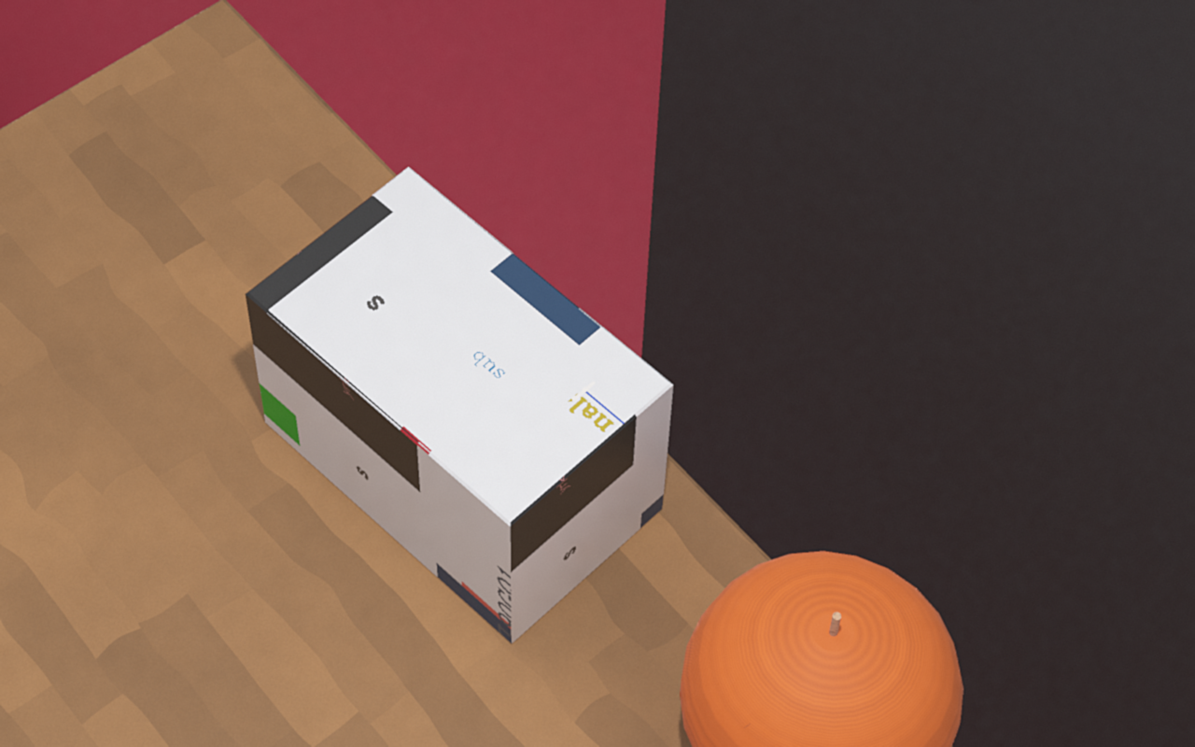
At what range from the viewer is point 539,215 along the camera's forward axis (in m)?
1.838

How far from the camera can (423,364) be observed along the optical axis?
0.799 metres

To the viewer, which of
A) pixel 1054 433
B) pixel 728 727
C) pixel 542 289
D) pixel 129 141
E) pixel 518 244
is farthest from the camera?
pixel 518 244

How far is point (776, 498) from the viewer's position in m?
1.431

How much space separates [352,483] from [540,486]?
0.313 feet

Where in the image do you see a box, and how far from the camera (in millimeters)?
[461,401], 792 millimeters

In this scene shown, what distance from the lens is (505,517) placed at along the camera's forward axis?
77.1cm

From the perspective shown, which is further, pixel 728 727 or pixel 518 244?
pixel 518 244

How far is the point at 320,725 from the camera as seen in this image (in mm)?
818

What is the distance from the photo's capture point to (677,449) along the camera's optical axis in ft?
4.936

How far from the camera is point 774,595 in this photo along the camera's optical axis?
76.5 cm

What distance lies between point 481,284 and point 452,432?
0.054 meters

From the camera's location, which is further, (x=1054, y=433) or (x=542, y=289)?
(x=1054, y=433)

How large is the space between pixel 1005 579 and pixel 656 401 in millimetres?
510

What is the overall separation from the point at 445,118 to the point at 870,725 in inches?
46.61

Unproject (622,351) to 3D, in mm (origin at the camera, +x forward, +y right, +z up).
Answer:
(803, 8, 7)

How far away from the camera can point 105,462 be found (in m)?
0.867

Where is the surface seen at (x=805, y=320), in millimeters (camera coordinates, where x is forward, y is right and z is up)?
(1285, 101, 26)
